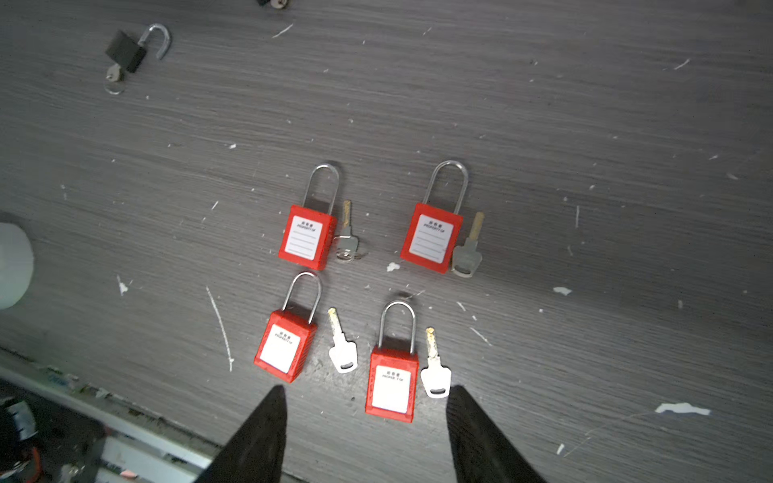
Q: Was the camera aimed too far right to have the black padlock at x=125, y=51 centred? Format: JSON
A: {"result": "yes"}
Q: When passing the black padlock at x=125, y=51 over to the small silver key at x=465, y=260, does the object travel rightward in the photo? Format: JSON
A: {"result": "yes"}
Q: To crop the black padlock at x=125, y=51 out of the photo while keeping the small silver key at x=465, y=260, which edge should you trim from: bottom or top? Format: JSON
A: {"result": "top"}
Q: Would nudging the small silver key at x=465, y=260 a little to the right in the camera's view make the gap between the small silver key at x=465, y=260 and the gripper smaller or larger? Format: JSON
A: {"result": "larger"}
